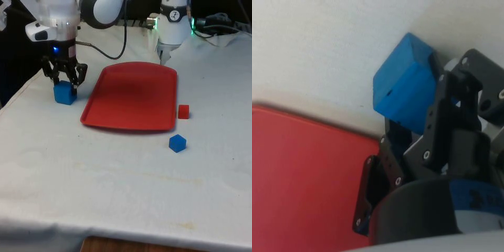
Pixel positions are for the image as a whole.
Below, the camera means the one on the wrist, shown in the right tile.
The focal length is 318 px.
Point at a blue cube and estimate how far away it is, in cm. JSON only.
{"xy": [408, 89], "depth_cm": 21.9}
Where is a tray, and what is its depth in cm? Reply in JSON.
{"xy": [284, 173], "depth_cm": 34.1}
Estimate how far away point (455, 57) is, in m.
0.268
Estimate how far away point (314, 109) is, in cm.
29.3
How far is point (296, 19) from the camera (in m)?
0.242
